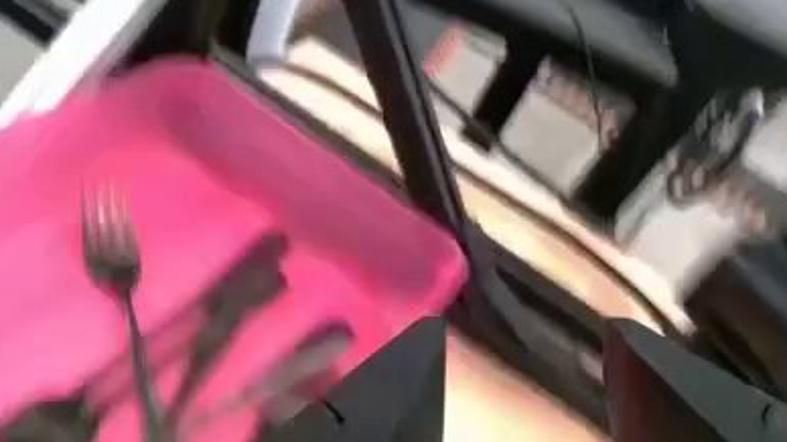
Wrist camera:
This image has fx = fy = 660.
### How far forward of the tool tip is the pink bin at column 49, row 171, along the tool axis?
18.6 centimeters

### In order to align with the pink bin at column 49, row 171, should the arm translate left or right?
Left

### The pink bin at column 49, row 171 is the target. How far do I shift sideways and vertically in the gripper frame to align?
19.7 centimeters left, then 2.1 centimeters down

